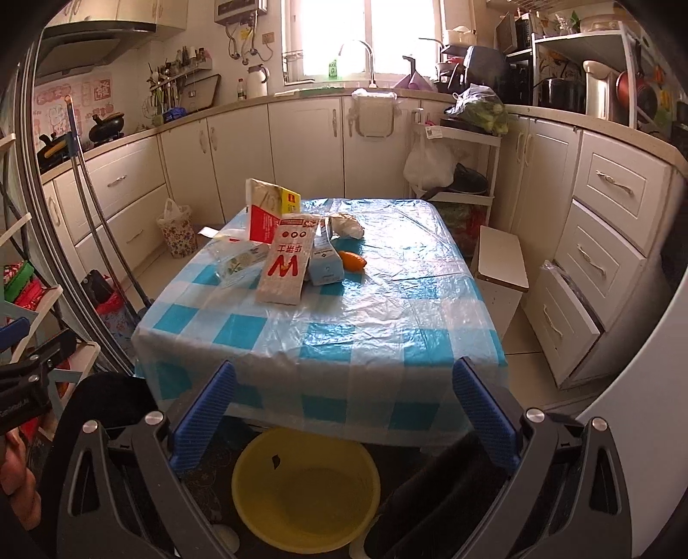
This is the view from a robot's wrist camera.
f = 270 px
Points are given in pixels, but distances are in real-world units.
The estimated distance from the spot at pixel (554, 158) to the spot at pixel (411, 275) is 74 centimeters.
As far as I can tell, the spot at pixel (418, 332) is 30 centimeters from the camera.
The spot at pixel (334, 124) lies at roughly 110 centimeters from the camera.
The spot at pixel (554, 158) is farther from the camera than the spot at pixel (327, 499) by 15 centimeters.
The spot at pixel (411, 275) has a depth from the camera of 39 centimeters.
The spot at pixel (161, 148) appears at a camera distance of 117 centimeters.
Measured from the camera, the spot at pixel (151, 199) is 119 centimeters away.
